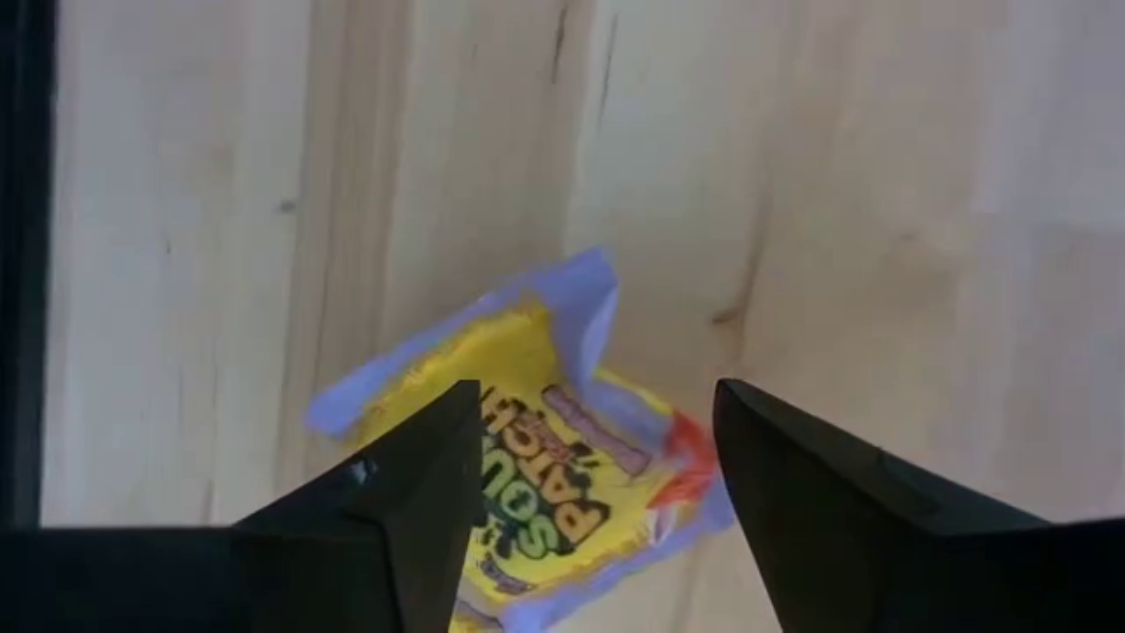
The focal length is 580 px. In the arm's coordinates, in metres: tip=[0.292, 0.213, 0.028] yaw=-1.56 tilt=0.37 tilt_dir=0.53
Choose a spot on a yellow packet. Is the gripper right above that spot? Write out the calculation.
Yellow packet: pixel (526, 475)
Spot straight below the gripper: (621, 399)
Offset right in the picture ≈ -0.019 m
Offset up in the picture ≈ -0.017 m
Picture right, in the arm's axes = (cos(yaw), sin(yaw)) = (cos(-1.56), sin(-1.56)) = (0.011, -1.000)
Picture up, in the arm's axes = (-sin(yaw), cos(yaw)) = (1.000, 0.011)
Move = offset right * picture right + offset up * picture up = -0.019 * (0.011, -1.000) + (-0.017) * (1.000, 0.011) = (-0.017, 0.019) m
New position = tip + move = (0.292, 0.213) + (-0.017, 0.019) = (0.275, 0.232) m
Length of the move = sqrt((-0.017)^2 + 0.019^2) = 0.025 m
Lined up (within 0.02 m)? 0.025 >= 0.02, so no
